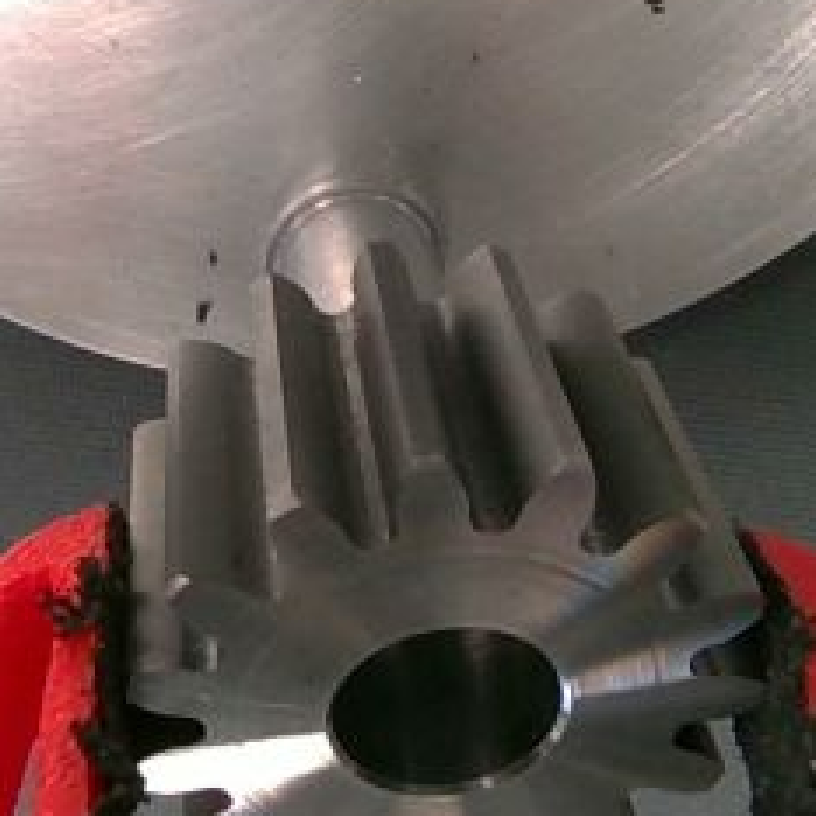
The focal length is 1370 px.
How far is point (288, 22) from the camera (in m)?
0.117
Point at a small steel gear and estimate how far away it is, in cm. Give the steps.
Pixel: (443, 576)
Endpoints: (139, 581), (748, 569)
Span in pixels = √((748 − 139)² + (581 − 569)²) = 609 px
True span ≈ 3.8 cm
Depth = focal length × true span / span in pixels = 1370 × 3.8 / 609 = 8.5 cm
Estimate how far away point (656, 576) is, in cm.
8.2
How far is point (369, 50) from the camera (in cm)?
11.9
